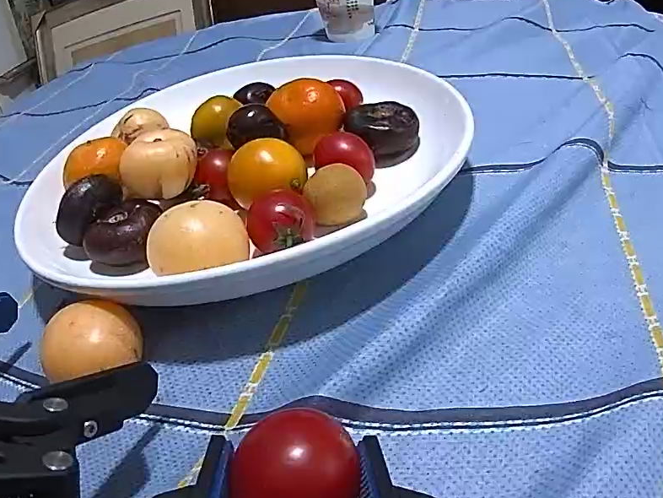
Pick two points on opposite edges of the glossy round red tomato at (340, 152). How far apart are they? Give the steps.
Physical size ~ 2.9 cm
Edges: (316, 146), (374, 162)
Size in the image = sqrt((374 - 316)**2 + (162 - 146)**2) = 60 px
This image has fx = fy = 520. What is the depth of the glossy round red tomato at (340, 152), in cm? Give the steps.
Distance from the camera = focal length * physical size / size in the image = 520 * 2.9 / 60 = 25.1 cm
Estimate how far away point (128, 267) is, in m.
0.24
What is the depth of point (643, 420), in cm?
13.4
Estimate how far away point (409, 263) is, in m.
0.22
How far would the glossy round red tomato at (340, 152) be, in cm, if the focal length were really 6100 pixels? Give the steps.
Distance from the camera = focal length * physical size / size in the image = 6100 * 2.9 / 60 = 294.8 cm
